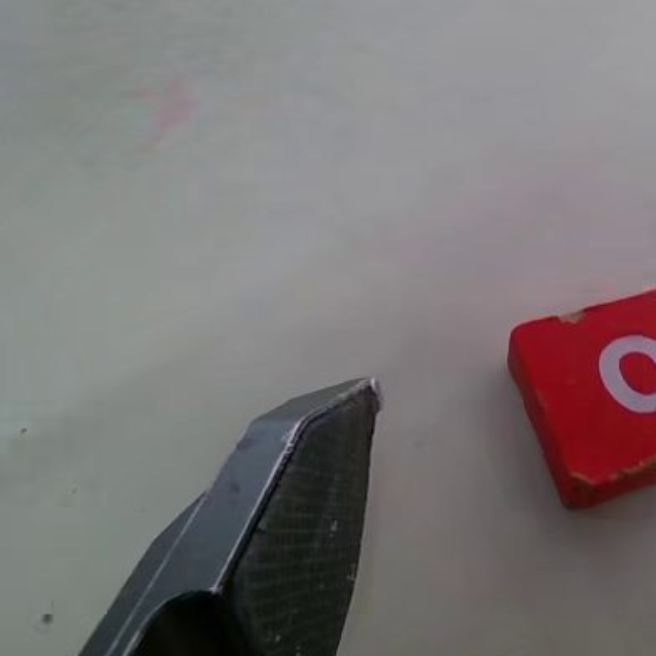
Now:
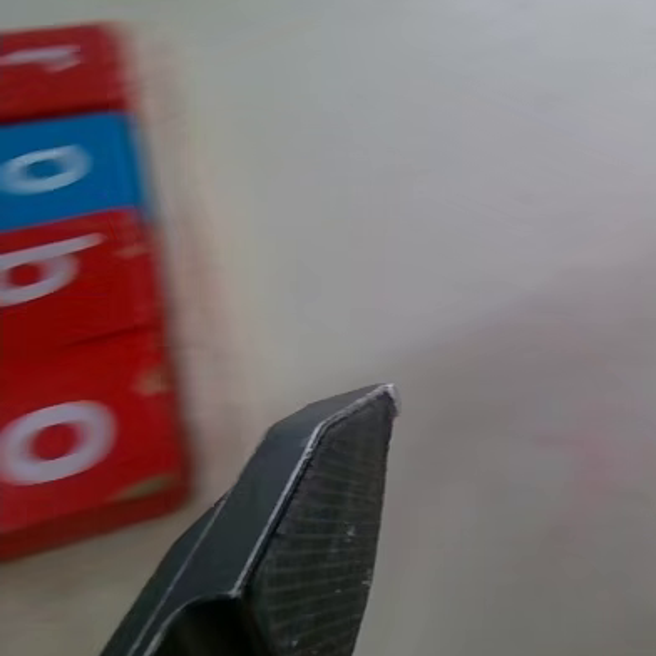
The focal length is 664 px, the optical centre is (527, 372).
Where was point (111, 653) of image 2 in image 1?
on the gripper
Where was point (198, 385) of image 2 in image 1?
out of view
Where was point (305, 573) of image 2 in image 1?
on the gripper
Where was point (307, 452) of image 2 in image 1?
on the gripper
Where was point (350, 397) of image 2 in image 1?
on the gripper
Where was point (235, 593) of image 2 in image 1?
on the gripper
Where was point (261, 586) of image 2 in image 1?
on the gripper
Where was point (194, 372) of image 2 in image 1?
out of view
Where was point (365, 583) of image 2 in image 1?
on the gripper
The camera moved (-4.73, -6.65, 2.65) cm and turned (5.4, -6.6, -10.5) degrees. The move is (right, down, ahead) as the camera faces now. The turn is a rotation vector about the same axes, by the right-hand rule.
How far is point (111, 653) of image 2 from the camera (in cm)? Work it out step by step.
Same point in image 1: it moves with the camera, so can't triangulate
Depth by eye ≈ 5.2 cm
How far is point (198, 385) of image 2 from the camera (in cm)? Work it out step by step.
Same point in image 1: out of view, so can't triangulate
Depth by eye ≈ 12.0 cm
